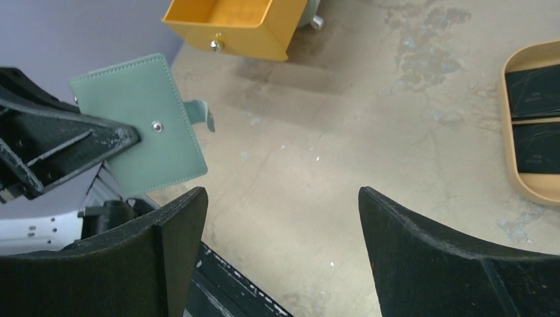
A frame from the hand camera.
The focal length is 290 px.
> By how much should the gripper move forward to bring its tips level with the tan tray at (537, 186)?
The tan tray at (537, 186) is 10.3 cm ahead.
> Looking at the image, does the tan tray at (537, 186) sit to the right of the end effector? Write 1 for yes and 0 for no.
1
